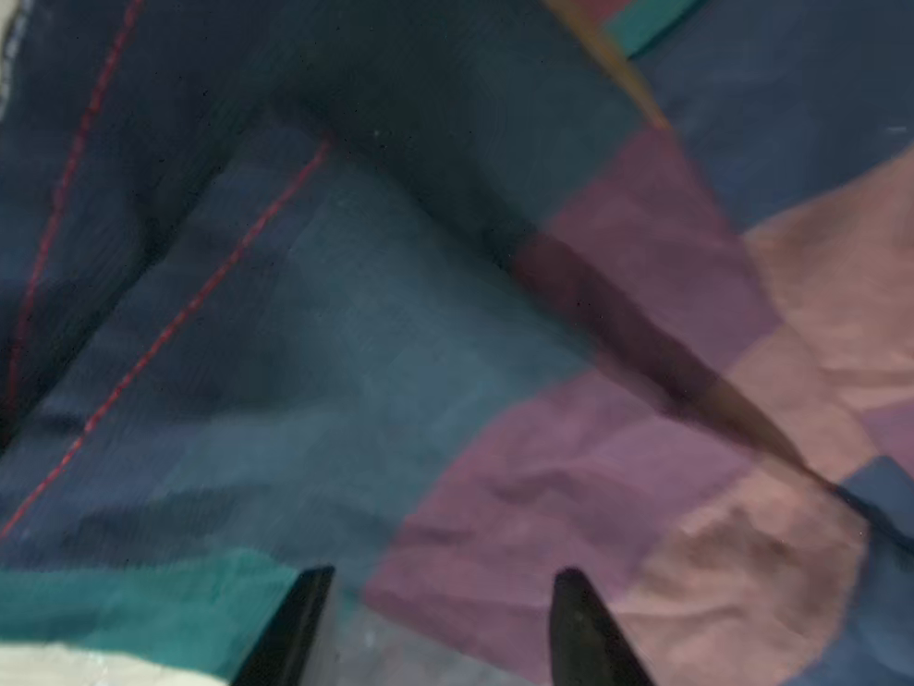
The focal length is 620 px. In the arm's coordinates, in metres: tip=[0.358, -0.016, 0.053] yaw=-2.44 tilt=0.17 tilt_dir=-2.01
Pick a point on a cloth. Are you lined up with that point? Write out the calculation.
Cloth: pixel (769, 249)
Where the gripper would land: (412, 459)
Gap right in the image ~ 0.068 m
Gap up in the image ~ 0.038 m
Image right, in the arm's axes = (cos(yaw), sin(yaw)) = (cos(-2.44), sin(-2.44)) = (-0.764, -0.645)
Image up, in the arm's axes = (-sin(yaw), cos(yaw)) = (0.645, -0.764)
Move = gap right * image right + gap up * image up = 0.068 * (-0.764, -0.645) + 0.038 * (0.645, -0.764) = (-0.027, -0.073) m
New position = tip + move = (0.358, -0.016) + (-0.027, -0.073) = (0.331, -0.089) m
Length of the move = sqrt((-0.027)**2 + (-0.073)**2) = 0.078 m
Lined up (within 0.02 m)? 0.078 >= 0.02, so no
